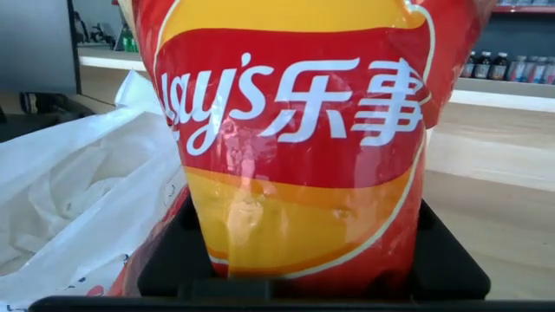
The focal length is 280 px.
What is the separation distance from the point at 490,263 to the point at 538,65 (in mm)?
1512

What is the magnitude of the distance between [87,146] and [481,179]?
0.57m

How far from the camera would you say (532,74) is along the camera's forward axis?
1.33 m

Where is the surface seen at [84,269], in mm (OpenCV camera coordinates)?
(-117, 68, 174)

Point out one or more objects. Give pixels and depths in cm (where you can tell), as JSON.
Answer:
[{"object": "shopping bag", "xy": [78, 191], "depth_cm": 36.5}, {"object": "chip bag", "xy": [295, 138]}]

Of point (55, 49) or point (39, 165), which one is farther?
point (55, 49)

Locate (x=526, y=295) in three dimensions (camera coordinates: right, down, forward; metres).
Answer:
(0.246, 0.134, 0.278)

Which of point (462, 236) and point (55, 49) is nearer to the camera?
point (462, 236)

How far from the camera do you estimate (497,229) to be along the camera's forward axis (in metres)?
0.35

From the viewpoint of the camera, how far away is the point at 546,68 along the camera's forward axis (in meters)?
1.30

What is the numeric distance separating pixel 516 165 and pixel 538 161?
0.03m

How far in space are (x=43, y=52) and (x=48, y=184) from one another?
1.020 ft

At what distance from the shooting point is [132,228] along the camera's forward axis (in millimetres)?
198

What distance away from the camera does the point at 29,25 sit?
50.1cm

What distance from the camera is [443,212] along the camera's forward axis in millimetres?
375

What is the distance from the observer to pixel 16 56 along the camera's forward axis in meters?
0.52

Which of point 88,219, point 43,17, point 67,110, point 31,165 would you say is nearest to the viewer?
point 88,219

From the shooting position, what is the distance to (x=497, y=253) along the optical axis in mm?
313
